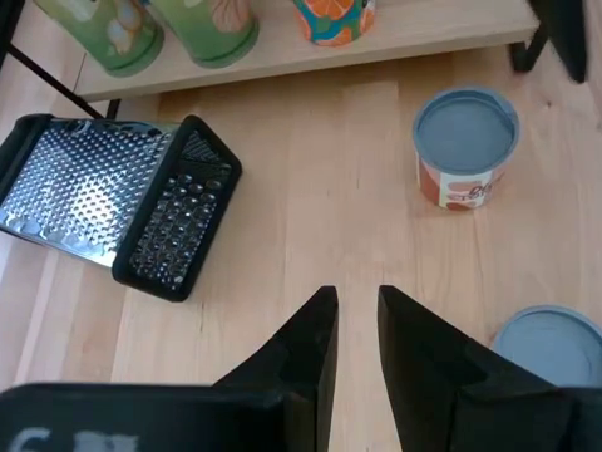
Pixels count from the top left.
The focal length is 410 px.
- How much left-right adjustment before the fingers are lined up with the metal grater at (69, 205)?
Options: right by 20 centimetres | left by 20 centimetres
- left by 20 centimetres
- How far forward along the approach axis does the metal grater at (69, 205) sit relative to the gripper's fingertips?
Options: 6 centimetres | 36 centimetres | 10 centimetres | 19 centimetres
- 19 centimetres
